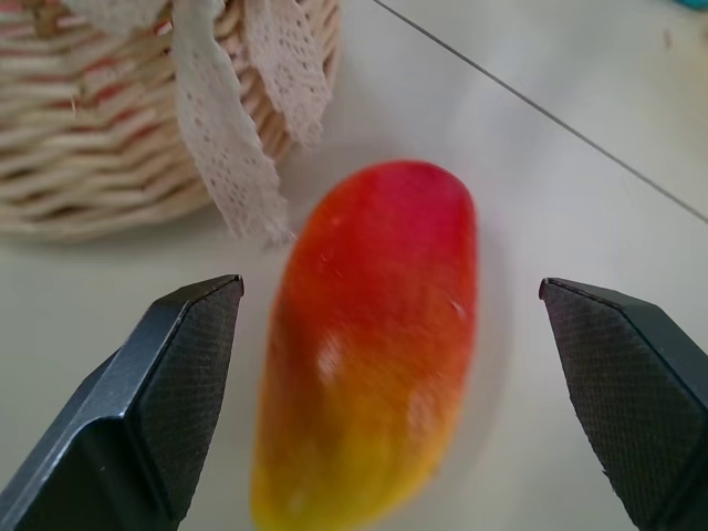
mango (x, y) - (376, 333)
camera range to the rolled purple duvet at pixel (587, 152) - Not in this picture.
